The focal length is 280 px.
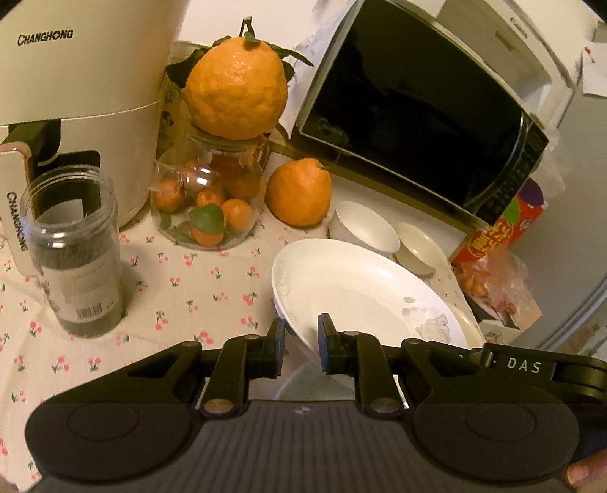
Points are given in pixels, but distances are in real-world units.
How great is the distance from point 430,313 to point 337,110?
29.3cm

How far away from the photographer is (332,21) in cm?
32.7

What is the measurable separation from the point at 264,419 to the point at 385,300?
0.215m

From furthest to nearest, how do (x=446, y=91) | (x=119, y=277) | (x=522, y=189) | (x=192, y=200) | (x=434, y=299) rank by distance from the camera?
(x=522, y=189), (x=446, y=91), (x=192, y=200), (x=434, y=299), (x=119, y=277)

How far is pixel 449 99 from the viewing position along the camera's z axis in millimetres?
339

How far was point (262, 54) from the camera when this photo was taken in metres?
0.198

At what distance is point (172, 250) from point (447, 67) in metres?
0.449

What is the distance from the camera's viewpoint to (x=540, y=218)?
65.0 centimetres

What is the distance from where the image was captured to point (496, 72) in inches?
12.74

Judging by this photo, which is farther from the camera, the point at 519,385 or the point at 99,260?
the point at 99,260

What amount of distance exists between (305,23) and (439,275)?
531mm

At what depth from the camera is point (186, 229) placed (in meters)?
0.289

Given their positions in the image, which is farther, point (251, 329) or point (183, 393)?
point (251, 329)

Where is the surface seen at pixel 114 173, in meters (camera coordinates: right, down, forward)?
(-0.176, -0.079, 0.216)

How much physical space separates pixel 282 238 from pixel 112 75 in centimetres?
29.0

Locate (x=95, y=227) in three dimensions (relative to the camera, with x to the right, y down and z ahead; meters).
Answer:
(-0.122, -0.018, 0.135)

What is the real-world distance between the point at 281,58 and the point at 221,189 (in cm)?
15.6

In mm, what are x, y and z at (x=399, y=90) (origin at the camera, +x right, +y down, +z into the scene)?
(142, -238, 337)

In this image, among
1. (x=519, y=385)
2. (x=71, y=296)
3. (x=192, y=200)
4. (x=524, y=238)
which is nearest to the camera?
(x=519, y=385)

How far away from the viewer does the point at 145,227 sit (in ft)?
0.972

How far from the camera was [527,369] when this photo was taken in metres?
0.102

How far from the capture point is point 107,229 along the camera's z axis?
148 millimetres

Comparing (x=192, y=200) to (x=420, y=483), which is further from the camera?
(x=192, y=200)
